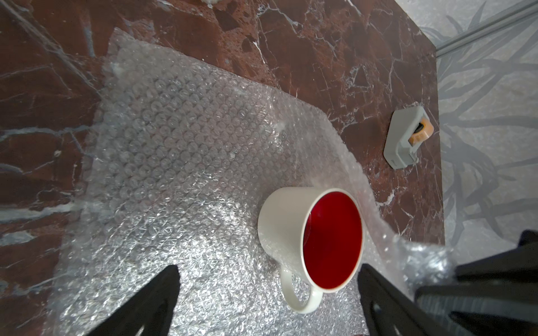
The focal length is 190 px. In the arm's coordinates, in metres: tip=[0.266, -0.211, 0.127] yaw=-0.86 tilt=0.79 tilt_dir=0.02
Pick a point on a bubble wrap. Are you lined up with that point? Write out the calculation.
Bubble wrap: pixel (199, 139)
Going straight down, the gripper lands at: (206, 231)
Error right in the picture ~ -0.010 m
Error up in the picture ~ 0.088 m
Picture right, in the arm's axes = (cos(yaw), sin(yaw)) = (cos(-0.86), sin(-0.86)) = (0.652, -0.758)
Picture up, in the arm's axes = (-sin(yaw), cos(yaw)) = (0.758, 0.652)
Move = error right * picture right + error up * picture up = -0.010 * (0.652, -0.758) + 0.088 * (0.758, 0.652) = (0.060, 0.065) m
Goal = tip + move = (0.266, -0.211) + (0.060, 0.065) = (0.326, -0.146) m
Length of the move = sqrt(0.060**2 + 0.065**2) = 0.088 m
Lined up (within 0.02 m)? 0.088 >= 0.02, so no
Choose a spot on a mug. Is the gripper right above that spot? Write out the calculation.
Mug: pixel (311, 233)
Going straight down, the gripper lands at: (206, 231)
Error right in the picture ~ 0.122 m
Error up in the picture ~ -0.013 m
Picture right, in the arm's axes = (cos(yaw), sin(yaw)) = (cos(-0.86), sin(-0.86)) = (0.652, -0.758)
Picture up, in the arm's axes = (-sin(yaw), cos(yaw)) = (0.758, 0.652)
Move = error right * picture right + error up * picture up = 0.122 * (0.652, -0.758) + (-0.013) * (0.758, 0.652) = (0.070, -0.101) m
Goal = tip + move = (0.266, -0.211) + (0.070, -0.101) = (0.336, -0.312) m
Length of the move = sqrt(0.070**2 + (-0.101)**2) = 0.123 m
Lined up (within 0.02 m)? 0.123 >= 0.02, so no
